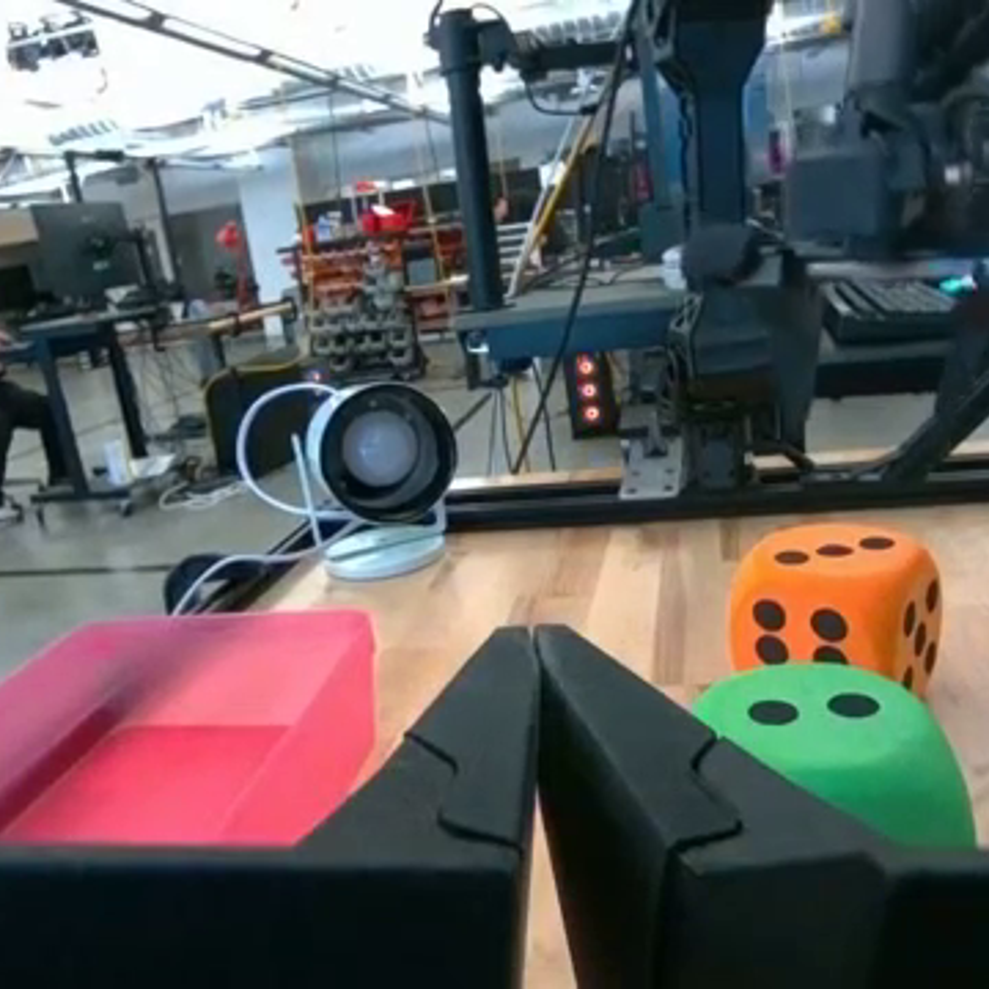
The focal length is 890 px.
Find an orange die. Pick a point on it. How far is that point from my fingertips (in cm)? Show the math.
Where the fingertips would meet: at (535, 658), depth: about 11.0 cm
Orange die: at (839, 581), depth: about 40.2 cm
Forward = object depth - fingertip depth = 40.2 - 11.0 = 29.2 cm
Right of the fingertips: about 16.5 cm
Down from the fingertips: about 1.6 cm
Distance = sqrt(forward^2 + right^2 + down^2) = sqrt(29.2^2 + 16.5^2 + 1.6^2) = 33.6 cm
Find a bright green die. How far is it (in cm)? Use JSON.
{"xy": [839, 729], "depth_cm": 29.2}
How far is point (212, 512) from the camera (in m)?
4.211
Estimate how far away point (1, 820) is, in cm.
44.6
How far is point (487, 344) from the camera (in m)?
1.238
